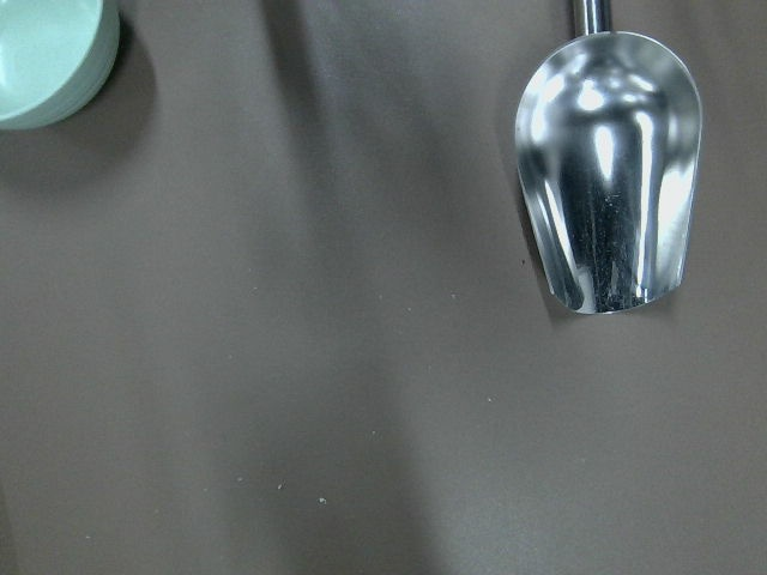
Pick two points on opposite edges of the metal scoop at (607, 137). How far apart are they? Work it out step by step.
Physical size ~ 14.7 cm
Opposite edges: (589, 313), (618, 32)
Size in pixels = sqrt((618 - 589)**2 + (313 - 32)**2) = 282 px
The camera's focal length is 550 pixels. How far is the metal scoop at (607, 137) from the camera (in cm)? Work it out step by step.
Distance from the camera = focal length * physical size / size in pixels = 550 * 14.7 / 282 = 28.7 cm
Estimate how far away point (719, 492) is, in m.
0.304
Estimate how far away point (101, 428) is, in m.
0.341
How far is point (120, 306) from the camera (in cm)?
34.6
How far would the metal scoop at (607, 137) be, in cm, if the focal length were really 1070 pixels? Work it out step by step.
Distance from the camera = focal length * physical size / size in pixels = 1070 * 14.7 / 282 = 55.8 cm
